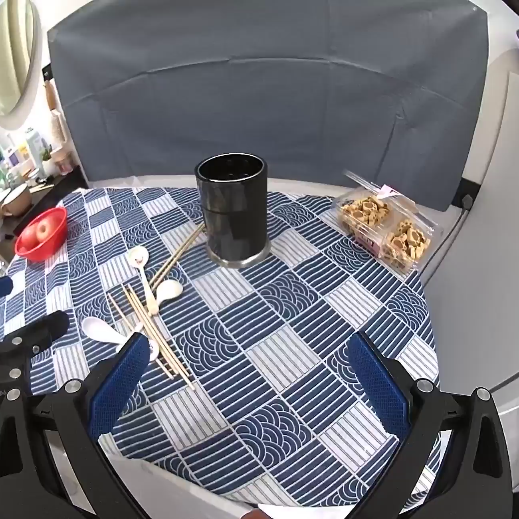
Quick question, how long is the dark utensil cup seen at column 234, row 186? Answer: It's 19.0 centimeters long.
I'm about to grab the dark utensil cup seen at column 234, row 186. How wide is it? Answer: About 9.6 centimeters.
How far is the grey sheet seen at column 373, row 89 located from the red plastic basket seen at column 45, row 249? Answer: ~80.3 centimeters
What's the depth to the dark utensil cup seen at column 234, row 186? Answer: 31.0 centimeters, roughly.
